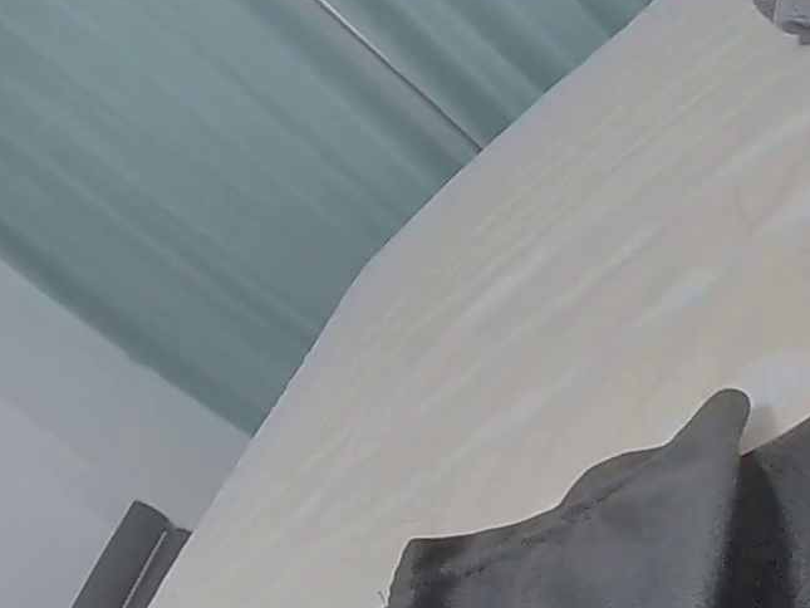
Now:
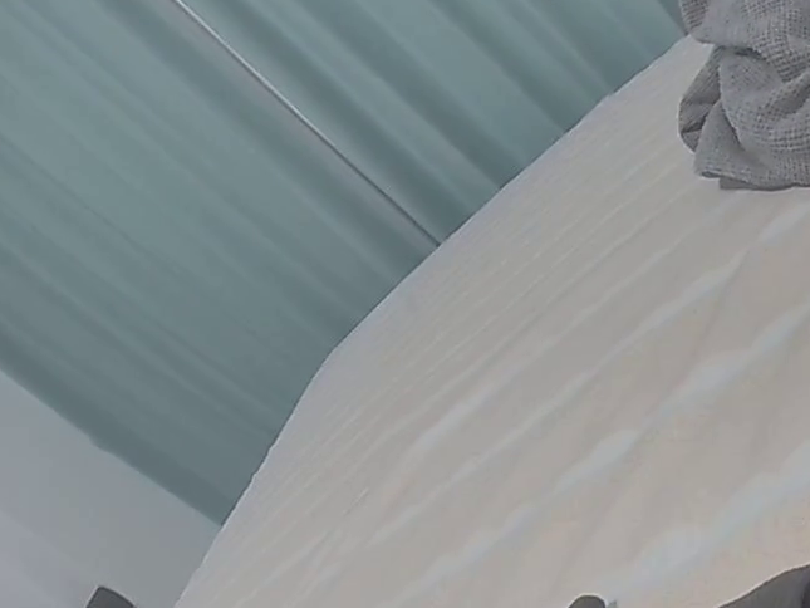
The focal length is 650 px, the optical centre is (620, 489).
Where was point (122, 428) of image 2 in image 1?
[159, 343]
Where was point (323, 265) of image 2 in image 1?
[363, 173]
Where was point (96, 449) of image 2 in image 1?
[132, 364]
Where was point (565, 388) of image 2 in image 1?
[632, 241]
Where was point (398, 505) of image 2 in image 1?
[442, 378]
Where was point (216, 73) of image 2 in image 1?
out of view
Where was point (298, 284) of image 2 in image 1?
[337, 193]
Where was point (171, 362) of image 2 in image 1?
[208, 275]
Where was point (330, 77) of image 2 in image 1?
out of view
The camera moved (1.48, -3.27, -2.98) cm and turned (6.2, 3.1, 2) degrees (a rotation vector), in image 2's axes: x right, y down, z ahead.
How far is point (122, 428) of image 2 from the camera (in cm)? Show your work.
Match in image 1: (159, 343)
Lens distortion: too large to triangulate
Depth ~ 206.2 cm
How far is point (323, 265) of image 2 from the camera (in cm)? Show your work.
Match in image 1: (363, 173)
Lens distortion: too large to triangulate
Depth ~ 165.0 cm
